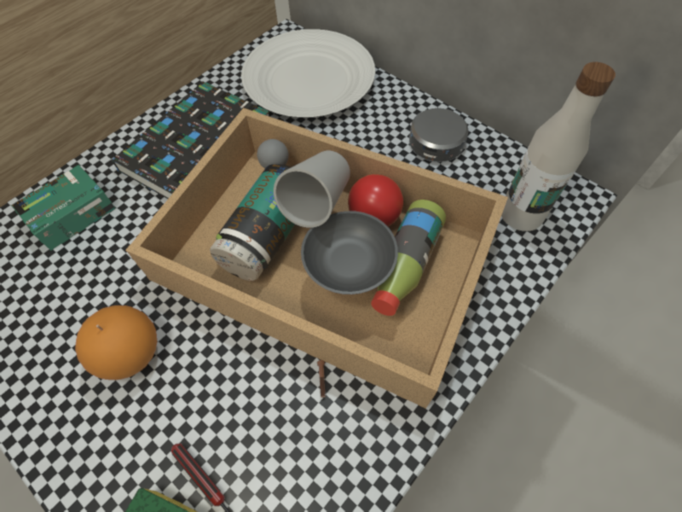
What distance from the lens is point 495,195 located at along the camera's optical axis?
0.565 metres

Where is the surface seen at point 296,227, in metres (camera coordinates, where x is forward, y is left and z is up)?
(0.633, 0.062, 0.039)

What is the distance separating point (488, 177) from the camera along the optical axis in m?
0.676

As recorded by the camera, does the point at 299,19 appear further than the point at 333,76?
Yes

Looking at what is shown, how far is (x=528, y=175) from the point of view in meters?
0.552

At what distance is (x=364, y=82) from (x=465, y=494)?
0.940 m

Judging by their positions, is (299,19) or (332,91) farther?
(299,19)

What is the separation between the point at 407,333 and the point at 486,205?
18.8 centimetres

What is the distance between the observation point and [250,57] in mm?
789

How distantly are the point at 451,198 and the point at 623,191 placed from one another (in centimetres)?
28.0

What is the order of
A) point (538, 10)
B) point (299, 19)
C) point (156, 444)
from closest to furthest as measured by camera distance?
point (156, 444) < point (538, 10) < point (299, 19)

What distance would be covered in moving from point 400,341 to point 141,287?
336mm

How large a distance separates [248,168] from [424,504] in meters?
0.872

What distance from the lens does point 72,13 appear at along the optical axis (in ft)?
2.064

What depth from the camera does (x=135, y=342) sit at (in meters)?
0.489

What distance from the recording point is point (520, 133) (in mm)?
723

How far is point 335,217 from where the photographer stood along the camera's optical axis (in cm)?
55.5

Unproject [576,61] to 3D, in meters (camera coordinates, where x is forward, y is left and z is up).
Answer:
(0.589, -0.302, 0.250)

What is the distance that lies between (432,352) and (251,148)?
396 mm

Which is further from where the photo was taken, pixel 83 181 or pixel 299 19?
pixel 299 19

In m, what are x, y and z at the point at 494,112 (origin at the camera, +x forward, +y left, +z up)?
(0.728, -0.244, 0.228)

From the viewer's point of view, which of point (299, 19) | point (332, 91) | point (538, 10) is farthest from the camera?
point (299, 19)

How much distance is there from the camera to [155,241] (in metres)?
0.560
